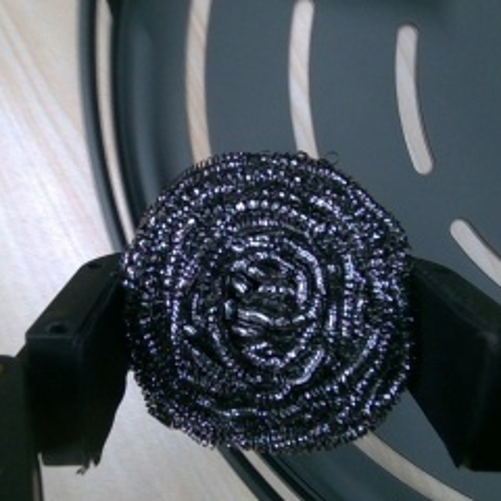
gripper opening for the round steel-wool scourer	0.05m.
